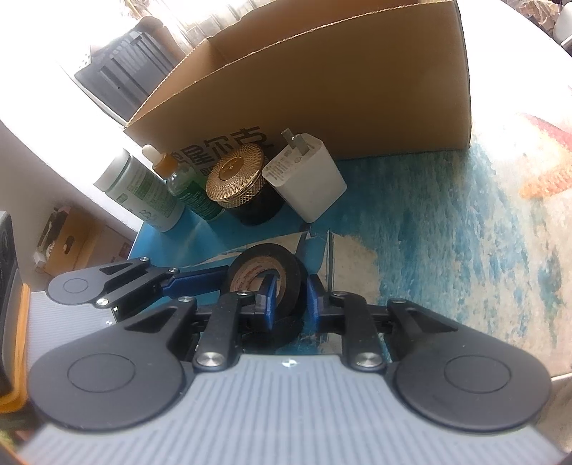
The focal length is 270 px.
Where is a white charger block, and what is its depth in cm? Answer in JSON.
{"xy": [308, 180], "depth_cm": 18.7}
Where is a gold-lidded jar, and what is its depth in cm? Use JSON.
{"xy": [237, 186], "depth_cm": 21.1}
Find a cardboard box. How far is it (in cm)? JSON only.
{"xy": [366, 76], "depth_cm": 14.4}
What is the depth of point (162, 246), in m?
0.313
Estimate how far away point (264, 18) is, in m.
0.308
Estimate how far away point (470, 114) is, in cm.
14.0
